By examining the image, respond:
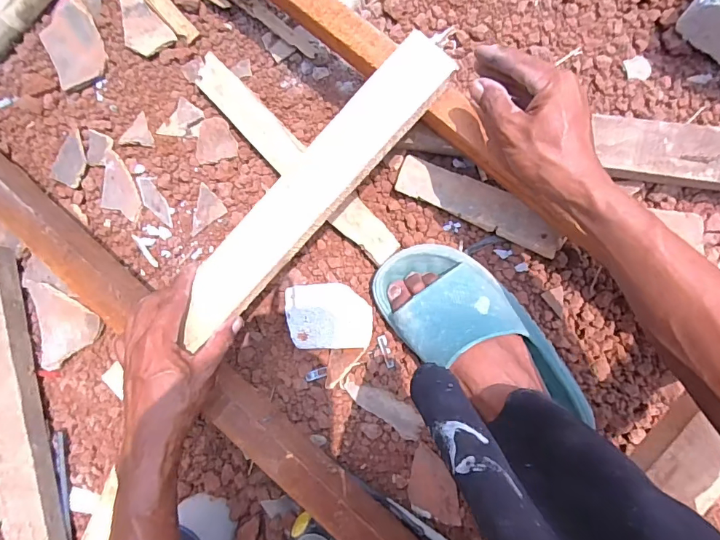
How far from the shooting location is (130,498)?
34.0 centimetres

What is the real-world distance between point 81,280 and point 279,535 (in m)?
0.39

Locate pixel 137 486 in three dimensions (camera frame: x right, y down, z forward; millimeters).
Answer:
(-173, 168, 343)

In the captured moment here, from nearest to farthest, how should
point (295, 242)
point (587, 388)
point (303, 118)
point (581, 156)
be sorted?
point (581, 156) → point (295, 242) → point (587, 388) → point (303, 118)

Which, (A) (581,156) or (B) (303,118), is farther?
(B) (303,118)

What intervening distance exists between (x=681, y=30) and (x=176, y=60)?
0.61 metres

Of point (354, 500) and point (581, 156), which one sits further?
point (354, 500)

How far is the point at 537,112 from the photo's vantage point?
346 mm

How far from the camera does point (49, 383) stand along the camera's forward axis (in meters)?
0.62

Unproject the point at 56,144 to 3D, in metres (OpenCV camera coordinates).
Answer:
(-0.429, -0.177, 0.624)

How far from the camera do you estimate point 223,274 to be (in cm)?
43.3

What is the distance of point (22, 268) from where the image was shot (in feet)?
2.04

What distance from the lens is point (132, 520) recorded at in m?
0.33

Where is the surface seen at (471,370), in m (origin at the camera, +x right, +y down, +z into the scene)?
(0.113, 0.102, 0.448)

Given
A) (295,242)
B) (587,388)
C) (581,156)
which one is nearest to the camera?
(581,156)

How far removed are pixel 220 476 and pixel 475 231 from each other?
1.489 ft

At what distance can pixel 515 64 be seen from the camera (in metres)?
0.36

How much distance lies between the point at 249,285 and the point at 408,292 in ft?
0.60

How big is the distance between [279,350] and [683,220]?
49.2cm

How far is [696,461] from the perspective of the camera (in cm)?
36.8

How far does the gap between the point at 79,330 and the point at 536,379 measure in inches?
23.41

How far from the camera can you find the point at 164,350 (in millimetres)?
385

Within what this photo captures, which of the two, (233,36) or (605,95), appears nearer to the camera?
(605,95)
